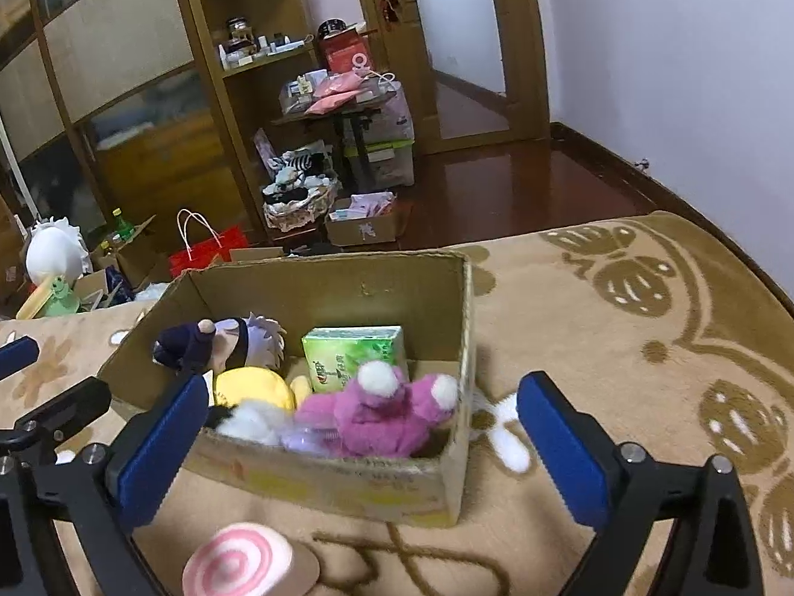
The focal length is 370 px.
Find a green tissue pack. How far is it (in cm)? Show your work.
Location: (353, 350)
Opposite edges: (306, 362), (404, 348)
Size in the image = √((404 - 306)² + (362 - 348)²) = 99 px
True size ≈ 7.4 cm
Distance = focal length × true size / size in the image = 370 × 7.4 / 99 = 27.7 cm
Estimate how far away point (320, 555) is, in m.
0.18
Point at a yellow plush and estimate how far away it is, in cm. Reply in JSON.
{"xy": [250, 389], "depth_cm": 25.3}
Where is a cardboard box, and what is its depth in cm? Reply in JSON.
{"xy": [341, 483], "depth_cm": 15.3}
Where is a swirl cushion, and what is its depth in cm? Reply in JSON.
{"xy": [238, 573], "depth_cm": 14.1}
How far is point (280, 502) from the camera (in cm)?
22.1
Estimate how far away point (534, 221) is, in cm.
126.3
